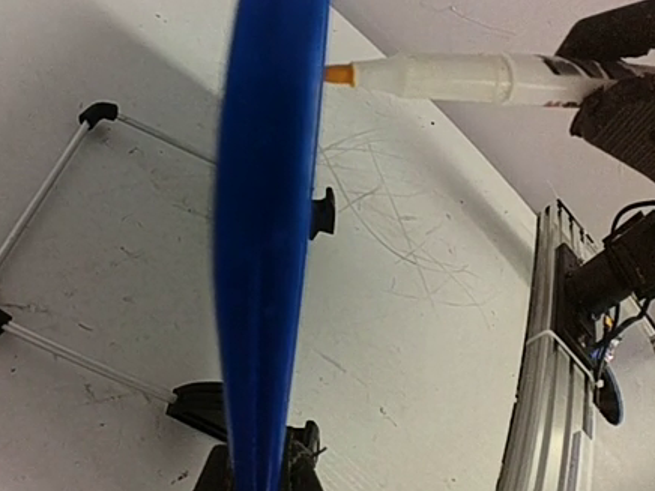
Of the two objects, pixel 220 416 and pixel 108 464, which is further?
pixel 220 416

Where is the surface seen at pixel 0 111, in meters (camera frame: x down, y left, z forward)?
(-0.073, 0.182, 0.238)

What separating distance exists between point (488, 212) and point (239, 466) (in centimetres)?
56.6

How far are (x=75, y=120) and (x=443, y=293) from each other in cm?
31.3

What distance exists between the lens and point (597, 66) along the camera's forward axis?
91mm

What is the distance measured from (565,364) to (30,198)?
481 mm

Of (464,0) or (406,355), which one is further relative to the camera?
(464,0)

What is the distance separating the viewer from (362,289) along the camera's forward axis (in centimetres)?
35.9

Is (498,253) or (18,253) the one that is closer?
(18,253)

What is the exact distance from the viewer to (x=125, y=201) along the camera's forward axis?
0.265 metres

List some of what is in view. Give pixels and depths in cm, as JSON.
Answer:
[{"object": "metal rail", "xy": [546, 421], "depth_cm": 39.3}, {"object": "marker", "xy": [455, 78], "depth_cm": 8.5}]

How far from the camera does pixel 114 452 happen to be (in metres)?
0.190

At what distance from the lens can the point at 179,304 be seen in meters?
0.253

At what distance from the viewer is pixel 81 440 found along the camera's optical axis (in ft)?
0.601

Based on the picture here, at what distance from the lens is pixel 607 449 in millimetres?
457

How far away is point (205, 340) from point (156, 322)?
2.7 cm

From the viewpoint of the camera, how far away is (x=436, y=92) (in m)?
0.086

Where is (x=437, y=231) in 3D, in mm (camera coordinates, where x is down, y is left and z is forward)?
(-12, -105, 480)
